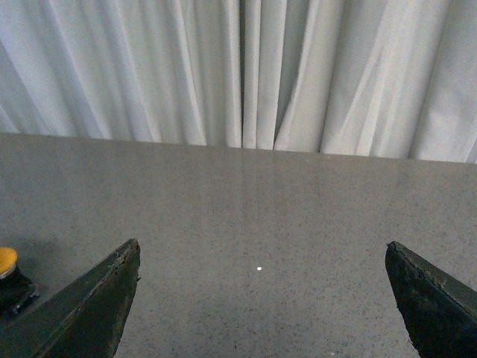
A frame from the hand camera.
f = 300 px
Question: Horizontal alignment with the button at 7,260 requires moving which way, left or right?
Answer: left

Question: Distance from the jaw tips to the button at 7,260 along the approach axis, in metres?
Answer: 0.164 m

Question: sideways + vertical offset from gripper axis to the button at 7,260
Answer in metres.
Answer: left 0.268 m and down 0.171 m

